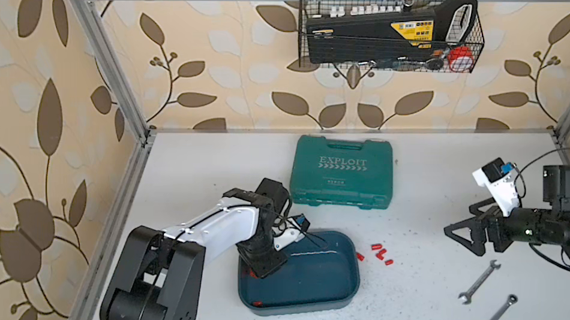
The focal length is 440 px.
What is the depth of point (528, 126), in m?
1.255
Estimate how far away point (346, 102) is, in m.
1.194
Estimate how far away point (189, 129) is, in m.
1.273
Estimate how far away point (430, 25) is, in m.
0.836
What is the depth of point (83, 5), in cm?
95.0
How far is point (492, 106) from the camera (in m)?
1.200
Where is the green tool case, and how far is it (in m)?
(324, 172), 1.081 m
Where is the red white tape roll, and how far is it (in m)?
(460, 58), 0.875 m
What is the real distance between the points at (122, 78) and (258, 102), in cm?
34.6
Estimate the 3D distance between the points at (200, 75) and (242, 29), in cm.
18.4
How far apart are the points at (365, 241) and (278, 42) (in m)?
0.506
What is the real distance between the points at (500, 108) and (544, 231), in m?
0.599
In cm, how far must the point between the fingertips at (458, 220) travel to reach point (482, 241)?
10.5
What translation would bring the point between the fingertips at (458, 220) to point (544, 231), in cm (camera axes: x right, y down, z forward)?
9.4, 0.3, -13.4
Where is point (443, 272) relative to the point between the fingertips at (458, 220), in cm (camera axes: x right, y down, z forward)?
1.2, 12.9, 14.5
